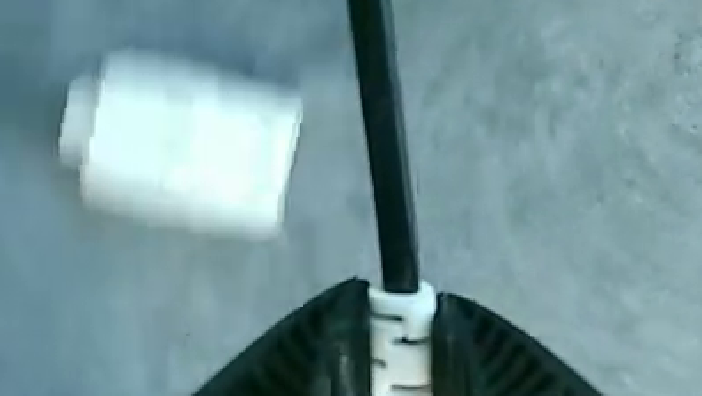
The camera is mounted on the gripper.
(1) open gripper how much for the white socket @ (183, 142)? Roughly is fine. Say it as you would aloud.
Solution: six centimetres
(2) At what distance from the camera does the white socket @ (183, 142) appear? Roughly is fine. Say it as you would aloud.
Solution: twenty-three centimetres
